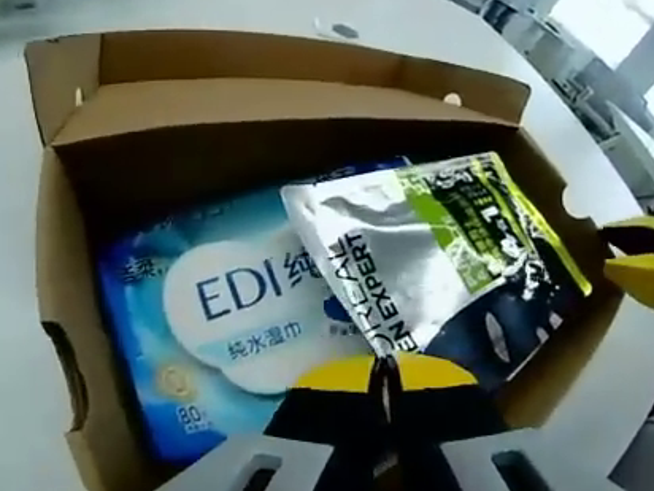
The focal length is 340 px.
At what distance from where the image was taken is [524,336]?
0.441 ft

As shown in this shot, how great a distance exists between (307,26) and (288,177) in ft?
1.05

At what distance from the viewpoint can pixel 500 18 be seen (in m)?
2.56

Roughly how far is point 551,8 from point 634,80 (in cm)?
189.3

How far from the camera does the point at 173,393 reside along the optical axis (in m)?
0.12

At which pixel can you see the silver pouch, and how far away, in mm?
(426, 262), 139 mm

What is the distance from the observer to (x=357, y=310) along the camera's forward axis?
0.412ft

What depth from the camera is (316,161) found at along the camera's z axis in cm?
16.3

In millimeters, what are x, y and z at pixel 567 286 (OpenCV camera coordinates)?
(135, 28, 155)

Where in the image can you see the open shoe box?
[65,304]

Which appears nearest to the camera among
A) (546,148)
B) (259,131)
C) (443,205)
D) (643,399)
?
(259,131)

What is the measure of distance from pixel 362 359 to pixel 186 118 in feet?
0.36

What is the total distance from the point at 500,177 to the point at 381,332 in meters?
0.13

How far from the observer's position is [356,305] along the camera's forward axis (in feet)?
0.41

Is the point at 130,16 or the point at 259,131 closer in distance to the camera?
the point at 259,131

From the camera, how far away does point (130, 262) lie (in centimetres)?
13.6

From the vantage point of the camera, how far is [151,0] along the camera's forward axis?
0.978 ft

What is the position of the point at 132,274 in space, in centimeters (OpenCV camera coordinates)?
(-9.0, 1.5, 13.5)

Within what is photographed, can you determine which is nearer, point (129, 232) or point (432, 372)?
point (432, 372)
